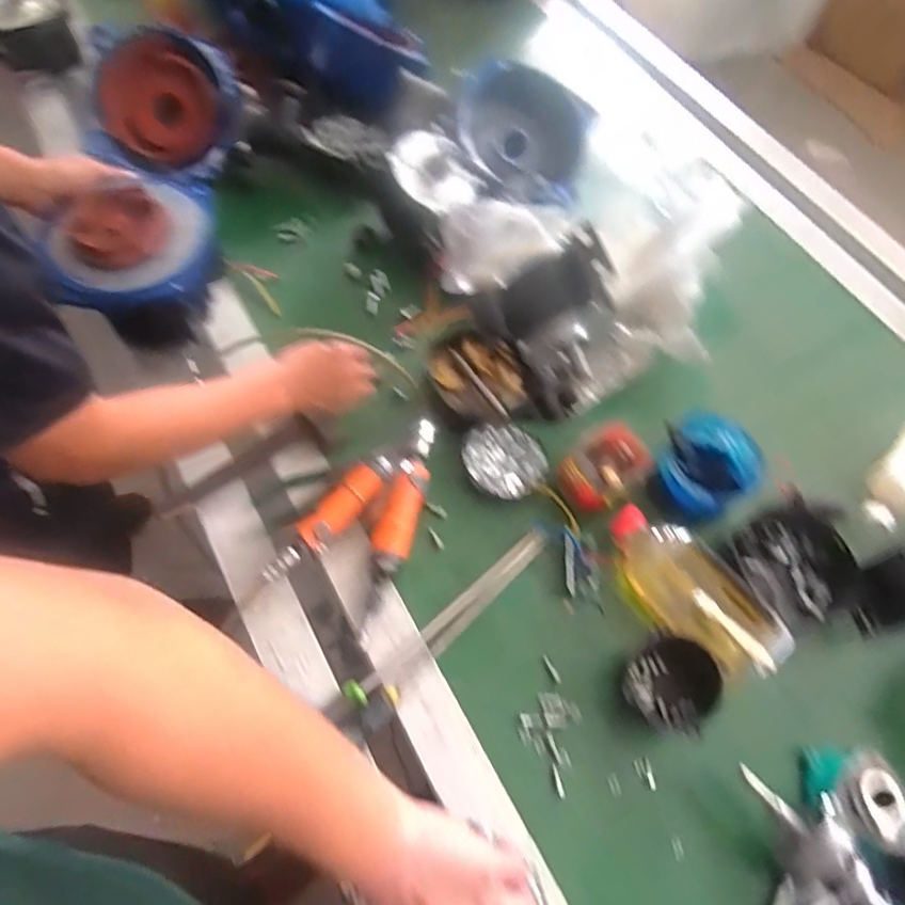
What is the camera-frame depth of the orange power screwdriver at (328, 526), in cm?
74.7
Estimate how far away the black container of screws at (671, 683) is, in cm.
67.6
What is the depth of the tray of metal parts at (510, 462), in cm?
80.9
